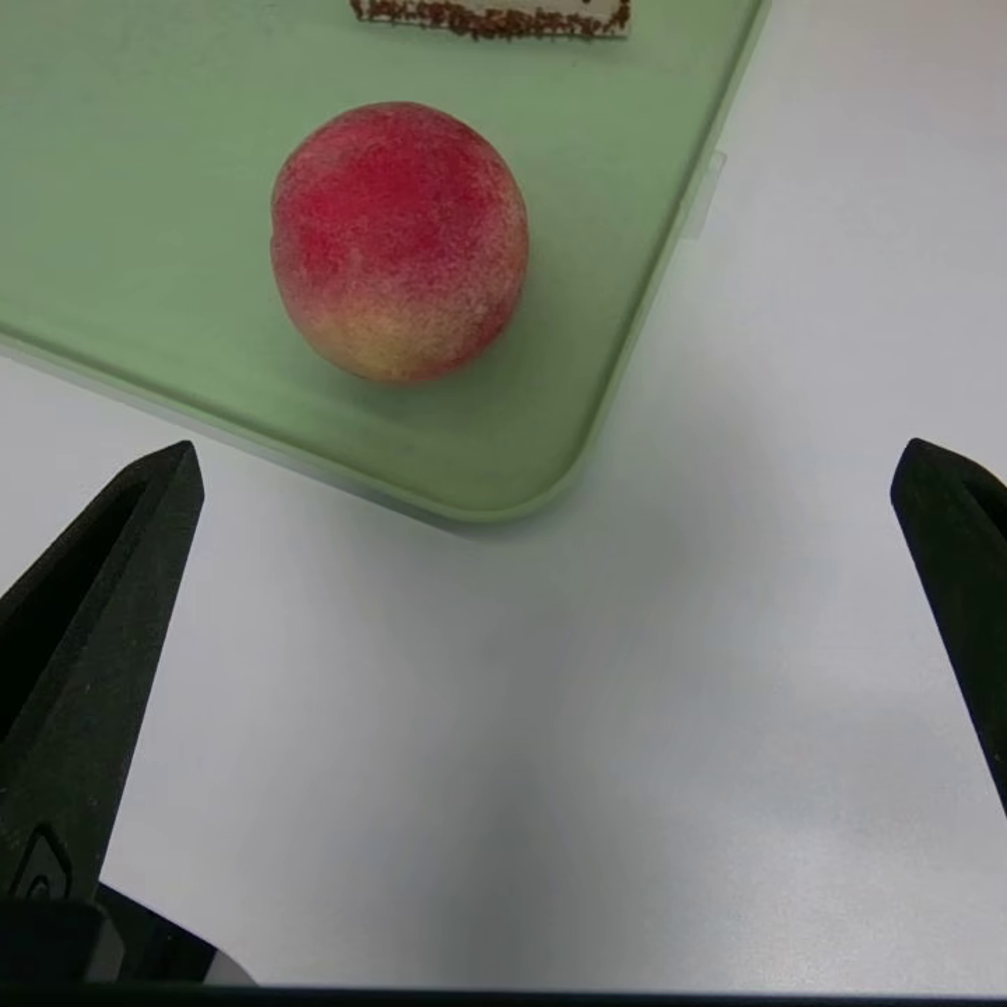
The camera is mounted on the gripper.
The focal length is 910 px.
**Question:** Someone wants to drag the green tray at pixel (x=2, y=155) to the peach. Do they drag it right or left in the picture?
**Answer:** right

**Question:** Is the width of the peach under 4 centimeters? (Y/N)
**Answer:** N

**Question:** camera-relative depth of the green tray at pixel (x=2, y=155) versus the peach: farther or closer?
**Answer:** farther

